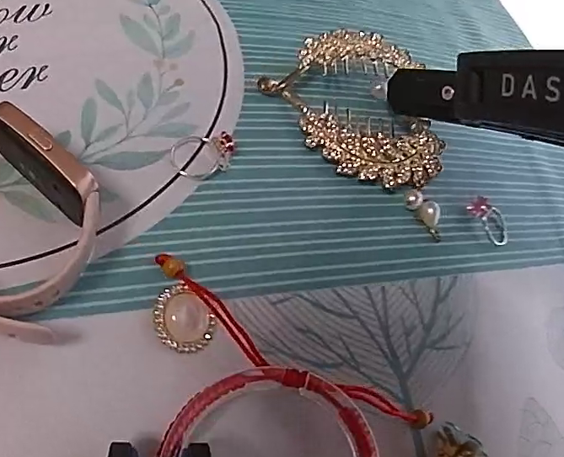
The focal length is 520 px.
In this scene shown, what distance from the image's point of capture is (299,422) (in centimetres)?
14.6

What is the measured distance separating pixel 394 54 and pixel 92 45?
0.435ft

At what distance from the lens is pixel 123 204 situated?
0.520 feet

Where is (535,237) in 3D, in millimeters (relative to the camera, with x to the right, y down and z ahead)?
(122, 0, 227)

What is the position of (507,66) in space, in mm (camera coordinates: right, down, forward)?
(61, -44, 124)

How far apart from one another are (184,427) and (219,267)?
0.052 meters

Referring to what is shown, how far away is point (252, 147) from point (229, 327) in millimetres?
69

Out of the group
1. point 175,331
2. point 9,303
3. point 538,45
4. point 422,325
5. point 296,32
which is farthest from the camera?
point 538,45

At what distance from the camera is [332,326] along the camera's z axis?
165mm

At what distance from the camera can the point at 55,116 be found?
165 millimetres

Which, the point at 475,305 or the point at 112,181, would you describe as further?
the point at 475,305

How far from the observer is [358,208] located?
0.628ft

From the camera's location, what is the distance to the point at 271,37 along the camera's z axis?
0.222 metres

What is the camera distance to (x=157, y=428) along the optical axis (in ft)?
0.428

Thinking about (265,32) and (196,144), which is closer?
(196,144)

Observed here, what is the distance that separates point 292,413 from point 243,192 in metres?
0.075

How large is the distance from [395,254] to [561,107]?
93mm

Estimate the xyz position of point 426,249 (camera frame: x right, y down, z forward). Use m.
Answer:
(0.056, 0.007, 0.195)

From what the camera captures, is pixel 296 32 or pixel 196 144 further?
pixel 296 32

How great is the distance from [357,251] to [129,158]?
84 mm

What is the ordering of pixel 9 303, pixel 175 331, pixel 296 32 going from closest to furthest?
pixel 9 303 < pixel 175 331 < pixel 296 32

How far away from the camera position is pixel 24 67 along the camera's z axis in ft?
0.562

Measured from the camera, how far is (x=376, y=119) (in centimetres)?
21.3
